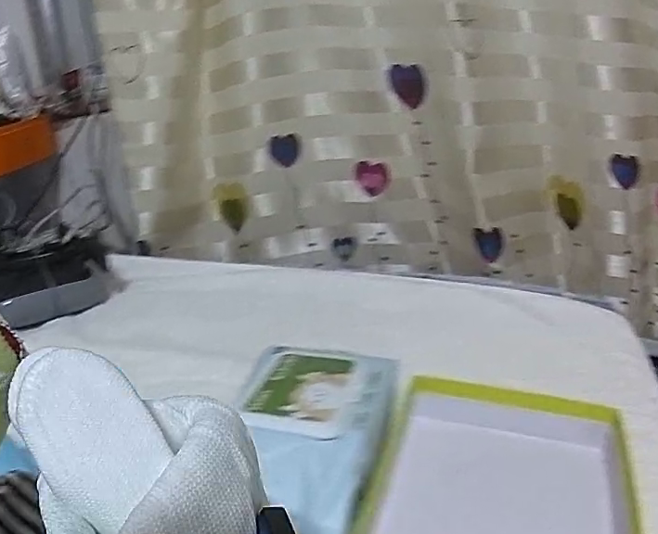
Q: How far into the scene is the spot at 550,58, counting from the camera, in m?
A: ~0.681 metres.
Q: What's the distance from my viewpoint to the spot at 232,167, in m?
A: ~0.777 metres.
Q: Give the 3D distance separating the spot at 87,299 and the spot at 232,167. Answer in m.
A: ~0.292 metres.
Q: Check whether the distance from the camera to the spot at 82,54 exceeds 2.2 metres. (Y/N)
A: N.
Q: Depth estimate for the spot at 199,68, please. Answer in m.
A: ~0.739 metres.
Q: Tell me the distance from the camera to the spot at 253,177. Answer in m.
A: ~0.774 metres.
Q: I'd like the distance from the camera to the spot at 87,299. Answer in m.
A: ~0.579 metres.
